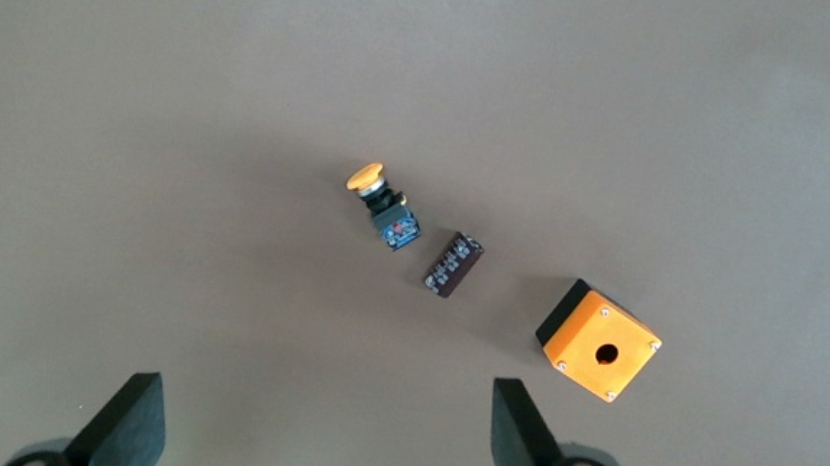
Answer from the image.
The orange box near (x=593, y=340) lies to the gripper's right.
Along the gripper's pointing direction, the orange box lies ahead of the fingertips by 33.5 cm.
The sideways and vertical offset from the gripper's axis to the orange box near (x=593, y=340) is 21.9 cm to the right and 12.1 cm down.
